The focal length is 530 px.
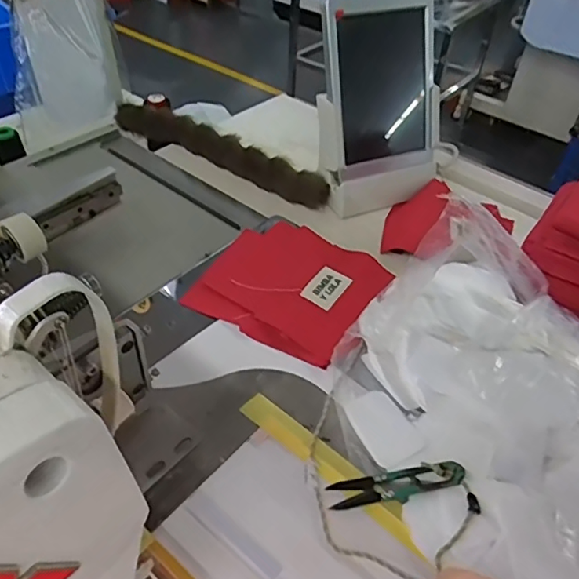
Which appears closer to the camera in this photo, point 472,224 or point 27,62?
point 472,224

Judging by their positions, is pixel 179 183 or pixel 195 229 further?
pixel 179 183

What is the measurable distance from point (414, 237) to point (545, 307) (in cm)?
18.3

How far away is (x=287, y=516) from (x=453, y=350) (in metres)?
0.20

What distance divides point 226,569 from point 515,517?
0.691 feet

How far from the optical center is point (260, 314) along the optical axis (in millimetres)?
522

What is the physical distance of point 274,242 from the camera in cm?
60.5

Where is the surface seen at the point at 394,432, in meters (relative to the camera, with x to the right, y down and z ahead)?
(0.087, 0.119, 0.439)

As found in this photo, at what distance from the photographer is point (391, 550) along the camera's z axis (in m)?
0.38

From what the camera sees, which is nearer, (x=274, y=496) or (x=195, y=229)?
(x=274, y=496)

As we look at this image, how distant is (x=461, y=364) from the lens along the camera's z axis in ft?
1.49

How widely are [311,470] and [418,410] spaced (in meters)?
0.11

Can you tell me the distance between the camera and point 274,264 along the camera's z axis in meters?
0.57

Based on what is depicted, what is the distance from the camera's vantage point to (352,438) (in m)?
0.43

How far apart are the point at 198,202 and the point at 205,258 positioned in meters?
0.11

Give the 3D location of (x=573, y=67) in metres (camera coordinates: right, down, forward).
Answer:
(1.100, -0.860, 2.050)

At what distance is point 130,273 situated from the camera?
57.4 centimetres

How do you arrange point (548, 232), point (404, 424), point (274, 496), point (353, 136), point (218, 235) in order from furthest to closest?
point (353, 136)
point (218, 235)
point (548, 232)
point (404, 424)
point (274, 496)

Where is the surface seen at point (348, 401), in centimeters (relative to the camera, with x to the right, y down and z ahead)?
(5.1, 9.7, 45.9)

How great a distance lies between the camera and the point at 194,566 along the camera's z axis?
36.2 centimetres

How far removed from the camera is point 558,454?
1.366 feet

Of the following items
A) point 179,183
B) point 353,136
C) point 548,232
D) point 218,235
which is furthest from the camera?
point 353,136

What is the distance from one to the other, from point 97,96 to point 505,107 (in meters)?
2.12
